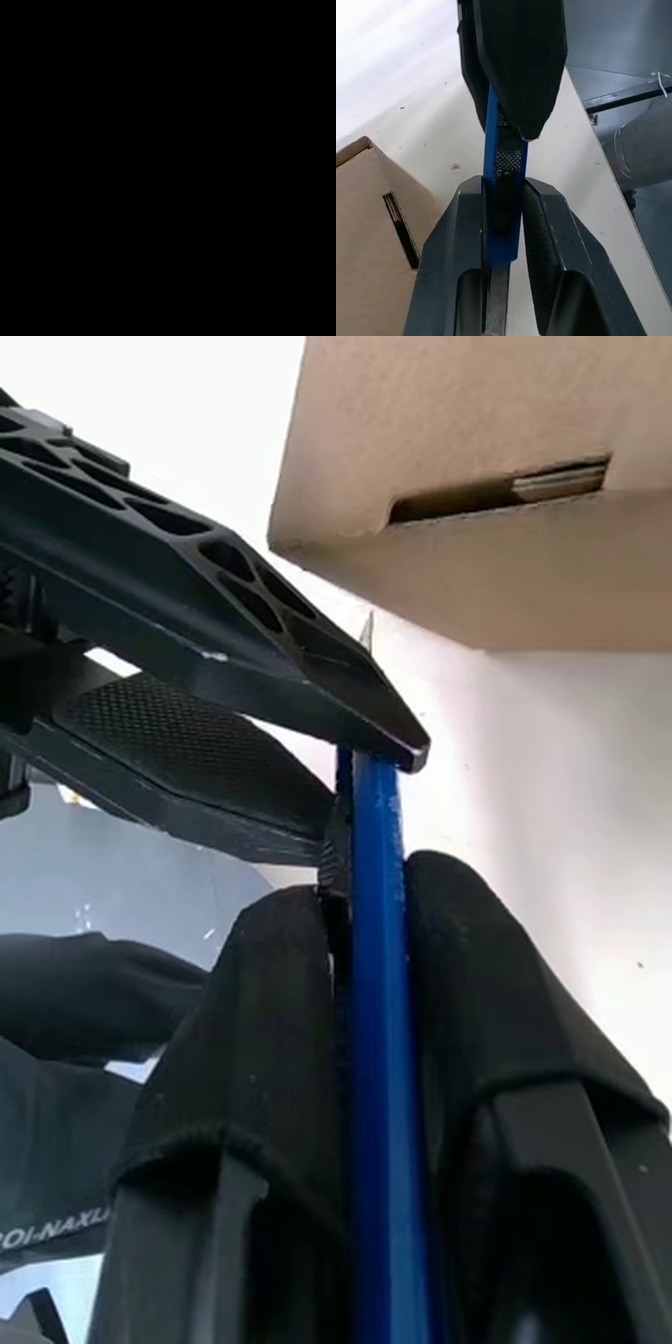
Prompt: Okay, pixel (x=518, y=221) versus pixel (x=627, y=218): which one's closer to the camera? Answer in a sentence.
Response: I'd say pixel (x=518, y=221).

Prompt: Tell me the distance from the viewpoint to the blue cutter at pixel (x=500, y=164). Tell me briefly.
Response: 0.092 metres, roughly.

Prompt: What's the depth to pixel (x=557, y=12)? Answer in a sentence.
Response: I'd estimate 0.082 metres.

